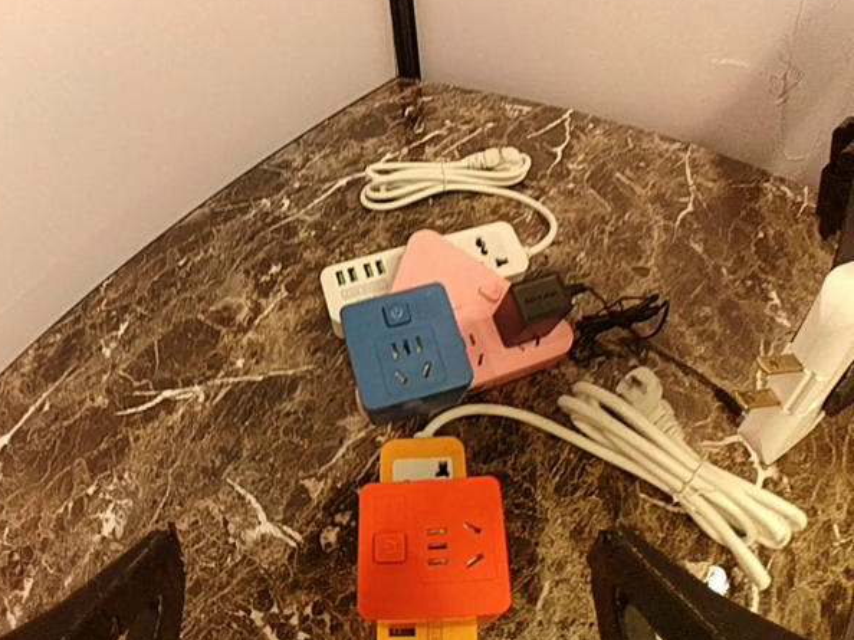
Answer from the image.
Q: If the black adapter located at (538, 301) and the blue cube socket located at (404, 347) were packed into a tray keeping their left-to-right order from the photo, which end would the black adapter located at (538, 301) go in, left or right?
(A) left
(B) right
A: (B) right
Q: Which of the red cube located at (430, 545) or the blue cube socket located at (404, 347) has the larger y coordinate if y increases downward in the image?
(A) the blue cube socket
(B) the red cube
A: (B) the red cube
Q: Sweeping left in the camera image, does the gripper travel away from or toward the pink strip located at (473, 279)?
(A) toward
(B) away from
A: (B) away from
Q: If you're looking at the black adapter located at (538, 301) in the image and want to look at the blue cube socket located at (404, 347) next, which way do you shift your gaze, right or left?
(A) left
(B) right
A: (A) left
